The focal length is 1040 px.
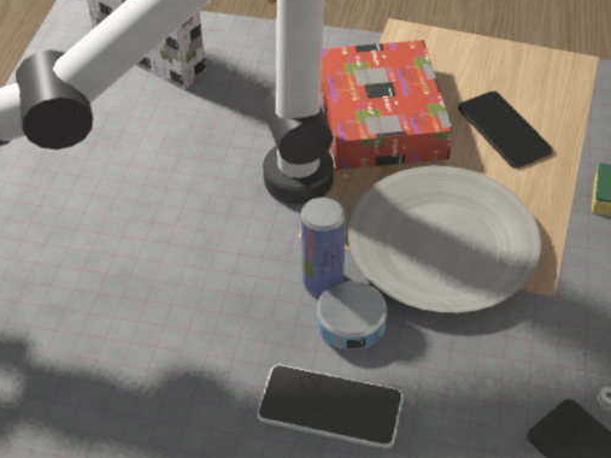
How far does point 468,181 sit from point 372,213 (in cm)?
14.4

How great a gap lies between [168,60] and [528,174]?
558mm

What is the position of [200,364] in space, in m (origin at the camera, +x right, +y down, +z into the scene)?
(-0.126, 0.162, 1.253)

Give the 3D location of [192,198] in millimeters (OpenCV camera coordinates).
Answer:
(-156, -42, 1430)

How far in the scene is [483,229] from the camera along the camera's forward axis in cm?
138.0

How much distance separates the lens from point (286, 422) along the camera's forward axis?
1.191 m

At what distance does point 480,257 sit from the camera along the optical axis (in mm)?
1349

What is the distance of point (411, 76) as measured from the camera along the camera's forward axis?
1504 millimetres

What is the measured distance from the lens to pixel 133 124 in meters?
1.527

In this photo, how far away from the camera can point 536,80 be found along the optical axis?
158.2cm

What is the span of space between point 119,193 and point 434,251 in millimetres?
440

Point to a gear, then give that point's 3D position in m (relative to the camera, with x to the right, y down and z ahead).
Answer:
[607, 398], at (0.348, 0.194, 1.196)

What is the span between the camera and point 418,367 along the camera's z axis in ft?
4.089

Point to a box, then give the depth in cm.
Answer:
(383, 105), 146.4 cm

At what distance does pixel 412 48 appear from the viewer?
1.545 metres

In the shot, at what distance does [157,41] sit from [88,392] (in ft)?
1.380
